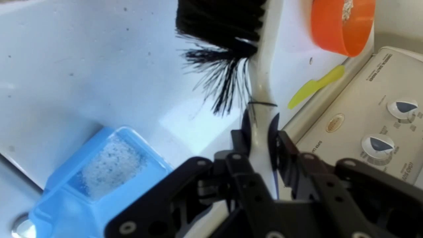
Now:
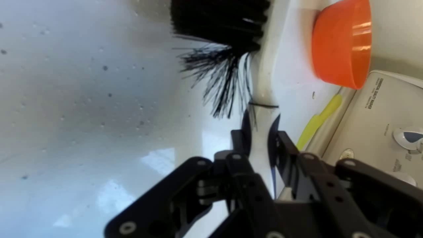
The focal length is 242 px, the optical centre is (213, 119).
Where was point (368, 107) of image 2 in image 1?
[370, 80]
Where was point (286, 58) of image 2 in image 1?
[283, 21]
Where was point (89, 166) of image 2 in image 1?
[114, 77]
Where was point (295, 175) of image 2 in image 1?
on the gripper
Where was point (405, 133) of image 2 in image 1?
[397, 102]
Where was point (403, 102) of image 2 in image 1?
[405, 77]
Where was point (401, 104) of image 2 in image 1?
[403, 78]
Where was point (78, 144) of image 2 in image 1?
[108, 61]
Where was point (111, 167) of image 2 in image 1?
[129, 81]
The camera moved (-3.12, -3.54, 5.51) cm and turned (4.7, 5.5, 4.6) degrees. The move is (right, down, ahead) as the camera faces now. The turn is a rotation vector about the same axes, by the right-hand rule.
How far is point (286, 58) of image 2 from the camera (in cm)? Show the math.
Same point in image 1: (283, 21)
Lens distortion: small
Without the rotation = (283, 21) rotated by (-4.7, -5.5, -4.6) degrees = (250, 41)
Parallax in x = 250 - 286 = -36 px
Pixels from centre = 250 - 213 = 37 px
Depth = (focal length * move right - pixels from centre * move ahead) / parallax = (242 * (-3.12) - 37 * 5.51) / (-36) = (-755.04 - 203.87) / (-36) = -958.91 / (-36) = 26.6 cm
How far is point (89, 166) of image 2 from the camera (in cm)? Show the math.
Same point in image 1: (114, 77)
Lens distortion: small
Without the rotation = (114, 77) rotated by (-4.7, -5.5, -4.6) degrees = (84, 105)
Parallax in y = 105 - 166 = -61 px
Pixels from centre = 105 - 119 = -14 px
Depth = (focal length * move down - pixels from centre * move ahead) / parallax = (242 * (-3.54) - (-14) * 5.51) / (-61) = (-856.68 - (-77.14)) / (-61) = -779.54 / (-61) = 12.8 cm
